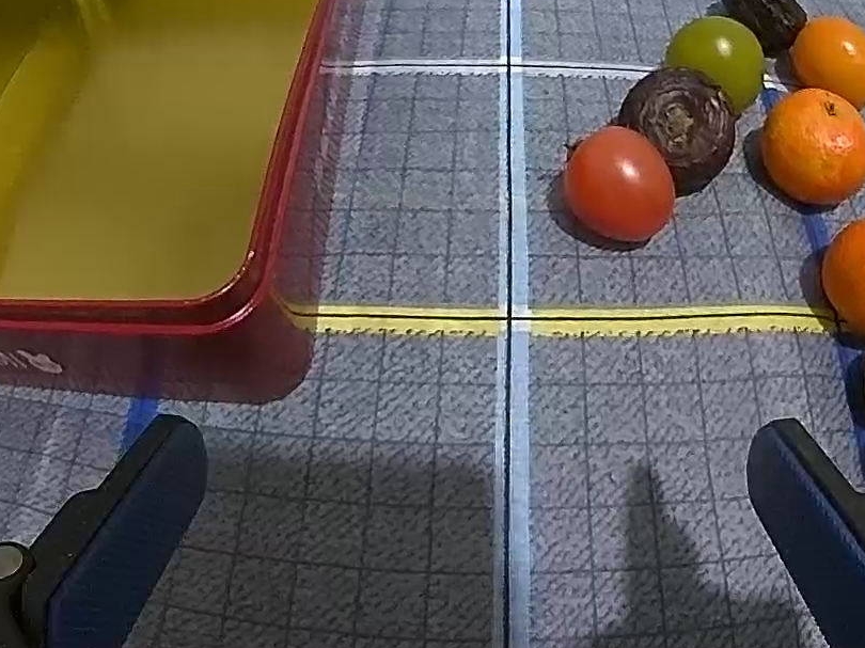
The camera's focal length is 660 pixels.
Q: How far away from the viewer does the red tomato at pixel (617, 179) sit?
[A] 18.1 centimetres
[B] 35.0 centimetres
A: A
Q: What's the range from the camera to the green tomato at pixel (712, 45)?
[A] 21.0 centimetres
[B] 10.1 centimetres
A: A
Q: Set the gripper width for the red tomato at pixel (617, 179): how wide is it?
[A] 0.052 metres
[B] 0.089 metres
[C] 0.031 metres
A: C
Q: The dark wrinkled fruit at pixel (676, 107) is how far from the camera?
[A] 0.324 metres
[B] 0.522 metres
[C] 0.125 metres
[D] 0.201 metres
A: D
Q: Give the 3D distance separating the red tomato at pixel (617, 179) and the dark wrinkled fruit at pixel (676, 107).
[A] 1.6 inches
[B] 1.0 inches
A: A
